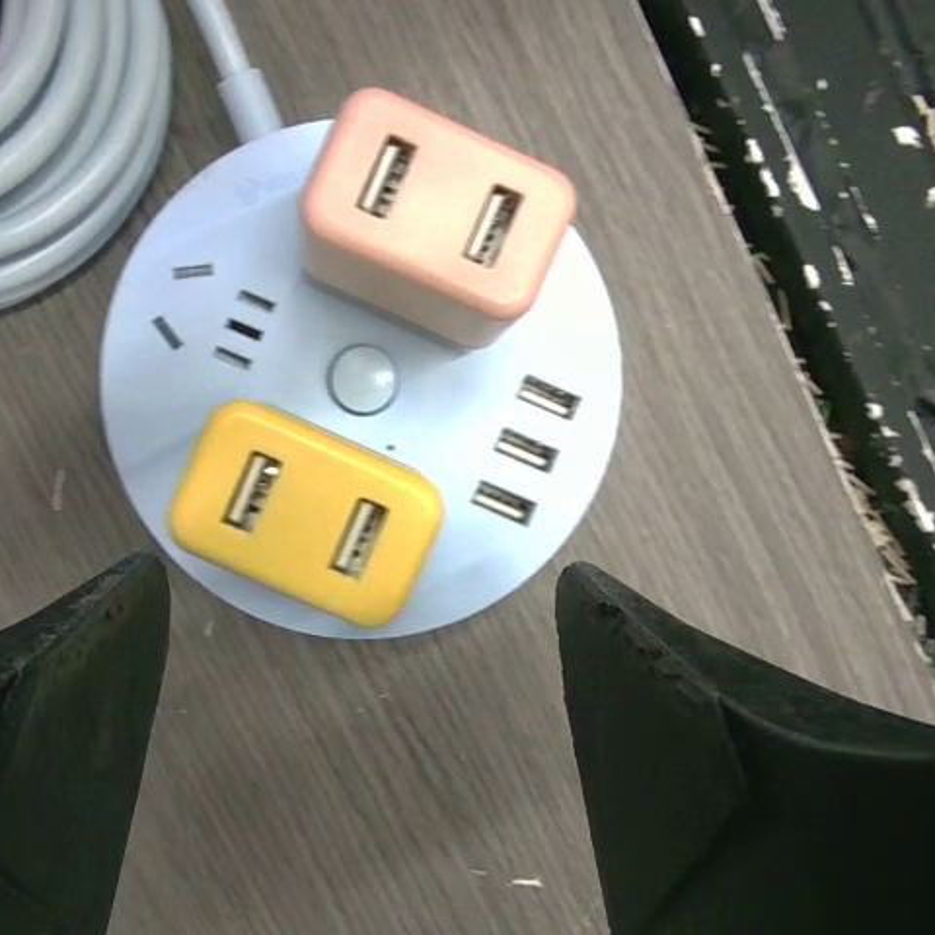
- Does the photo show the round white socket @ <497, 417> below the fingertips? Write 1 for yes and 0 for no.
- 0
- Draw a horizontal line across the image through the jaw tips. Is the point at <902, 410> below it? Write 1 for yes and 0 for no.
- 0
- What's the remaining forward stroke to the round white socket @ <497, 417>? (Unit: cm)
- 3.9 cm
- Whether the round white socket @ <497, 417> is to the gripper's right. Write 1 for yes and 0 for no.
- 1
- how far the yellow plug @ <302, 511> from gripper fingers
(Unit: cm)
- 2.4 cm
